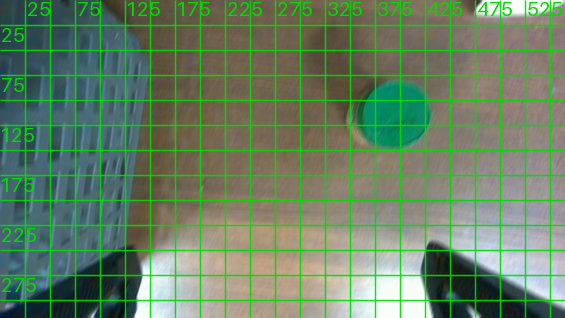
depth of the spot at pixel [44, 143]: 19.9 cm
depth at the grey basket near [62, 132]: 21.5 cm
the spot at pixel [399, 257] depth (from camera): 37.7 cm
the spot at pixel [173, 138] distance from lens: 36.8 cm
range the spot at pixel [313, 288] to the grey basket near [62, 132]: 33.0 cm
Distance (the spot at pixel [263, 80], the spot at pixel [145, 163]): 18.7 cm
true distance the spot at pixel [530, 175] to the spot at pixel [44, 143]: 51.2 cm
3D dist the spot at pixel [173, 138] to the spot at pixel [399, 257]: 33.4 cm
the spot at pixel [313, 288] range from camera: 38.4 cm
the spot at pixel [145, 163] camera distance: 37.2 cm
